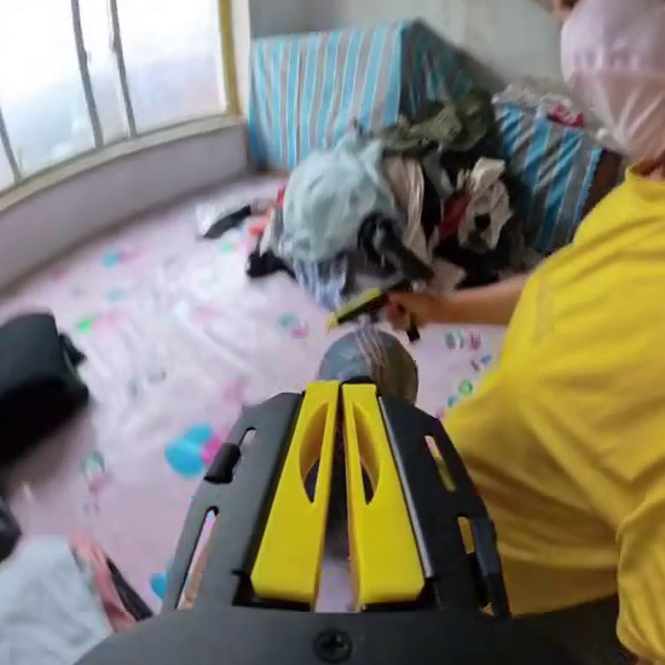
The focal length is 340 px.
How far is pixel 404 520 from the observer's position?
6.9 cm

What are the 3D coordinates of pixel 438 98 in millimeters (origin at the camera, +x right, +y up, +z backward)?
(491, 1114, -1386)

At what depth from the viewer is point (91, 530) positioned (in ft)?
1.75

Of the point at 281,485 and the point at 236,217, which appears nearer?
the point at 281,485

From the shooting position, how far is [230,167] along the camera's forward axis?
7.251 ft

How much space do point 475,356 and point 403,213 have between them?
52.8 centimetres

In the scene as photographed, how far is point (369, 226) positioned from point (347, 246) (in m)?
0.10

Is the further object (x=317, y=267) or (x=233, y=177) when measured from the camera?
(x=233, y=177)

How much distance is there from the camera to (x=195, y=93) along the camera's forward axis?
1921mm

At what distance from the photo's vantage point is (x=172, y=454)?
27.42 inches

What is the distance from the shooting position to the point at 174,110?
6.198 feet

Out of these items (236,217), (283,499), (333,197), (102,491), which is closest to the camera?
(283,499)

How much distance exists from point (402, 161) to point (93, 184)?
1644 millimetres

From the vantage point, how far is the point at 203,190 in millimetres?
2150

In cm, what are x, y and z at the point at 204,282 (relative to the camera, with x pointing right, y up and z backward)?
(-48.7, 20.3, -126.6)

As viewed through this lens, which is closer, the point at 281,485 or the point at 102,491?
the point at 281,485

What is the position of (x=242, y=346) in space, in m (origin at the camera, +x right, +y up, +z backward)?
(-0.263, -0.037, -0.981)

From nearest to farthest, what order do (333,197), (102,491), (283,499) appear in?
(283,499) < (102,491) < (333,197)

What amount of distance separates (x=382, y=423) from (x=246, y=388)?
797 mm

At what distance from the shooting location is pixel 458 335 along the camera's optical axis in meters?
1.00

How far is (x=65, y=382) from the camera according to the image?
734 mm

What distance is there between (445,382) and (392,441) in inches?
32.11

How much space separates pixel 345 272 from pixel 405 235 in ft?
0.79
